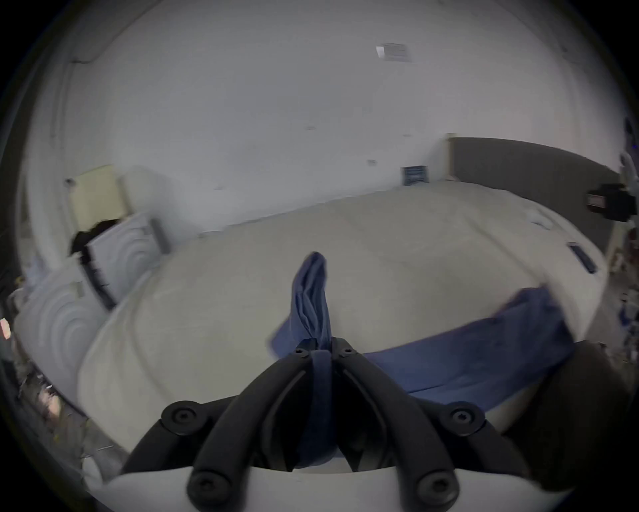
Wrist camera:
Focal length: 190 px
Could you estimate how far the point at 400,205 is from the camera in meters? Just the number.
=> 0.755
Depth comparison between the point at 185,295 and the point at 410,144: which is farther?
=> point at 410,144
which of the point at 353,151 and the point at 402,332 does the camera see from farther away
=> point at 353,151
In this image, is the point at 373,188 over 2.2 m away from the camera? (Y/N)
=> N
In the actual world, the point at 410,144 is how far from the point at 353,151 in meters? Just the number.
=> 0.403
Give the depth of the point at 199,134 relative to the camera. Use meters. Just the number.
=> 0.892
